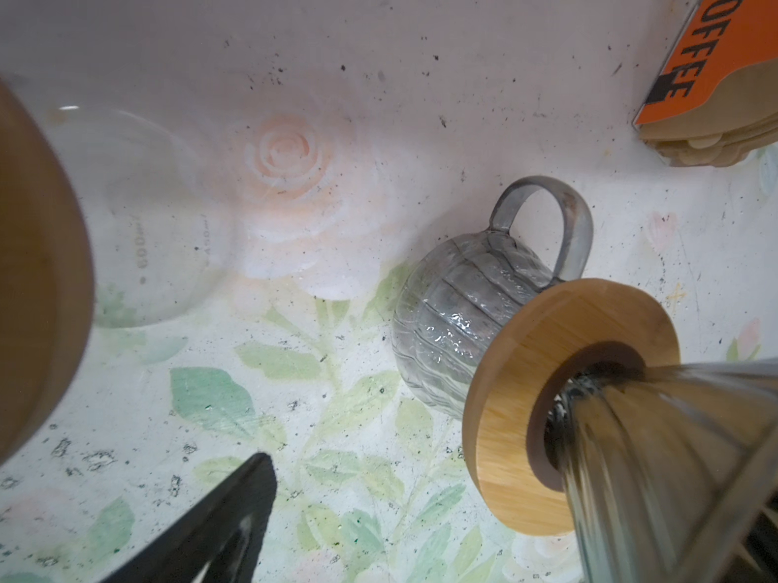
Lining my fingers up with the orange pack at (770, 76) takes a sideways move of 20 cm to the right.
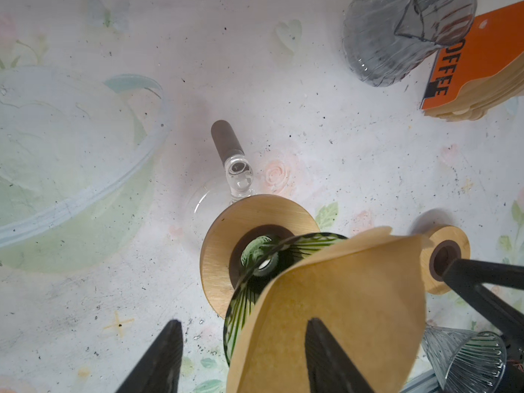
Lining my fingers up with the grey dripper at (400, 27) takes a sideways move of 15 cm to the right.
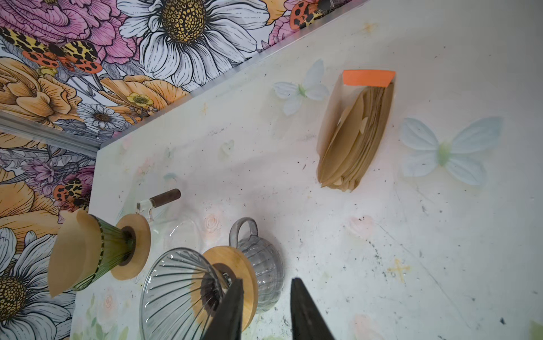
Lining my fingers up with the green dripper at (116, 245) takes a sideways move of 22 cm to the left.
